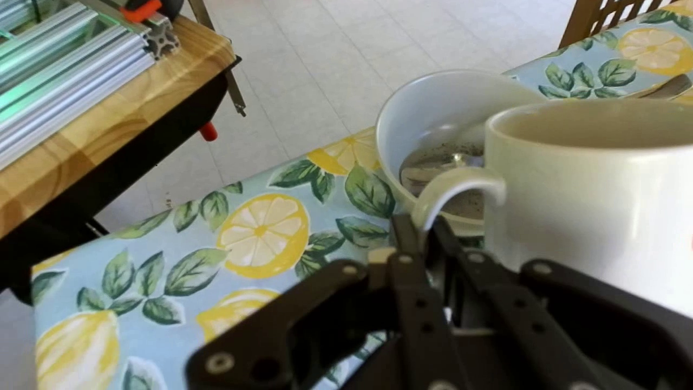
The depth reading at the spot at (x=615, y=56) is 43.7 centimeters.
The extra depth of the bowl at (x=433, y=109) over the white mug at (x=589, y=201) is 21.4 centimeters.
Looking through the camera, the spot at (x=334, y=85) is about 150.9 centimeters away.
